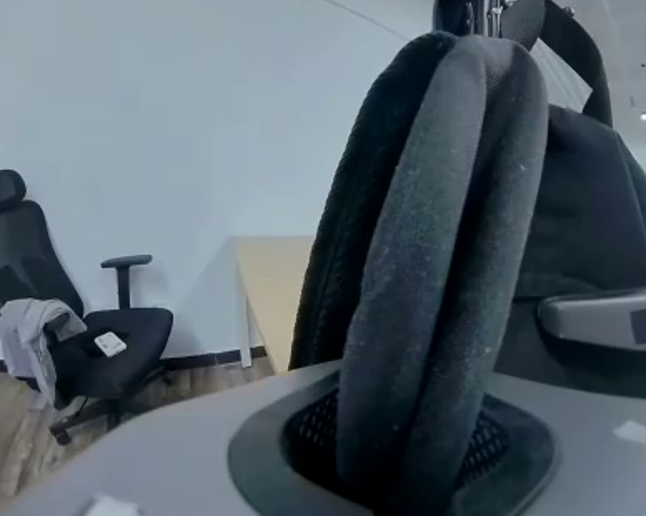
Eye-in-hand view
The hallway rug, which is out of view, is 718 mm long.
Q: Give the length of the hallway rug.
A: The hallway rug is 718 mm long.
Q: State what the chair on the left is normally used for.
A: It is normally used for sitting on, such as when working at a desk.
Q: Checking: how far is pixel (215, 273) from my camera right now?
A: 1296 millimetres
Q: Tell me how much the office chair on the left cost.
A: I can't tell the chair's price from the photo.
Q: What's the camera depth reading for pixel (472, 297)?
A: 63 millimetres
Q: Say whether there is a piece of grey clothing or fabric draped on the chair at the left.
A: Yes, a piece of grey fabric is draped on the chair.
